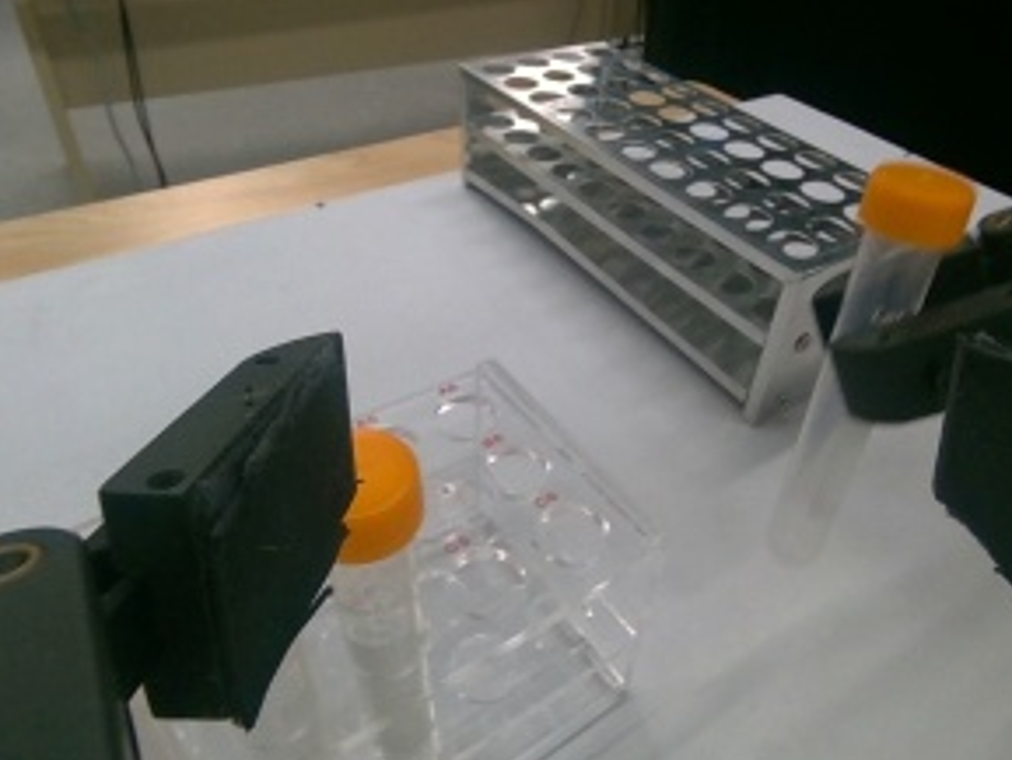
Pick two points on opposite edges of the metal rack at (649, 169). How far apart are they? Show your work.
Actual size ≈ 11.2 cm
Edge pixels: (596, 276), (737, 111)
Size in pixels = √((737 − 596)² + (276 − 111)²) = 217 px
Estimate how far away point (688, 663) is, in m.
0.230
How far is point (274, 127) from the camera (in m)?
2.128
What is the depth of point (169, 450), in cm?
6.9
